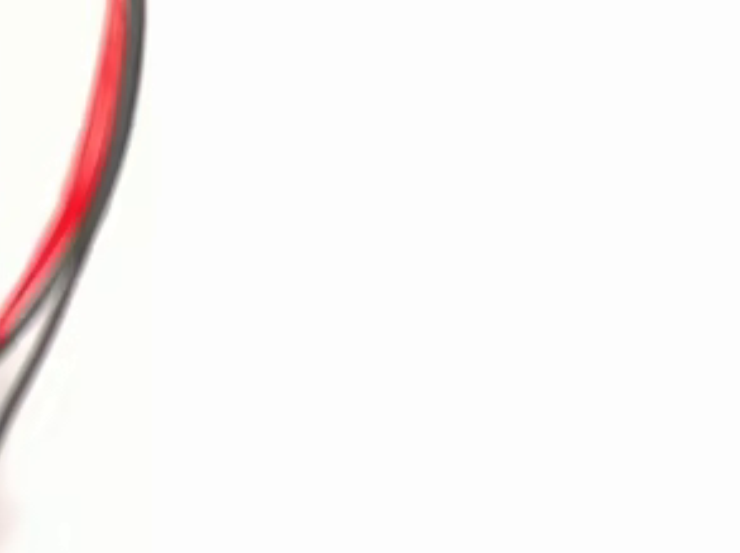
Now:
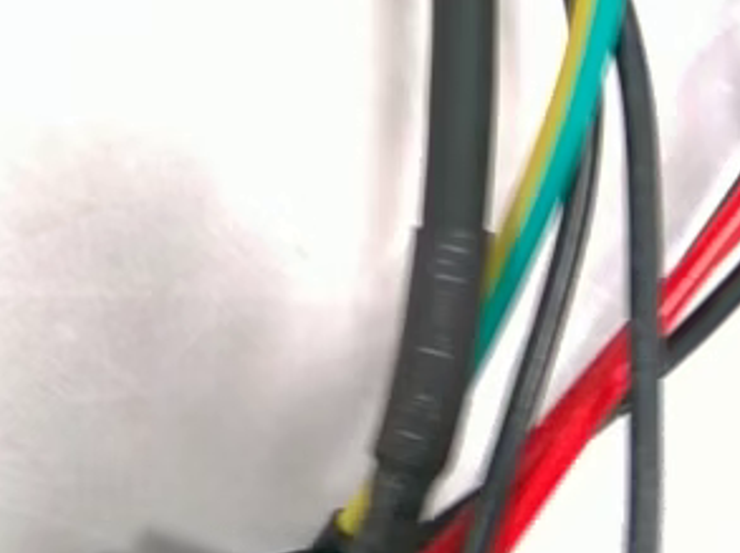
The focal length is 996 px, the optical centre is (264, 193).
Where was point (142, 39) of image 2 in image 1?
out of view
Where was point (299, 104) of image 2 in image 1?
out of view
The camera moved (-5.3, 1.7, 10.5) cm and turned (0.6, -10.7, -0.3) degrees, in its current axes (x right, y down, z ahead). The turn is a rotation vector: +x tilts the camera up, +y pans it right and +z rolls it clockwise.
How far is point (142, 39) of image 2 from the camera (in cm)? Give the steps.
Same point in image 1: out of view, so can't triangulate
Depth by eye ≈ 10.3 cm
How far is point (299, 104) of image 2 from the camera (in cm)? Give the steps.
Same point in image 1: out of view, so can't triangulate
Depth by eye ≈ 10.5 cm
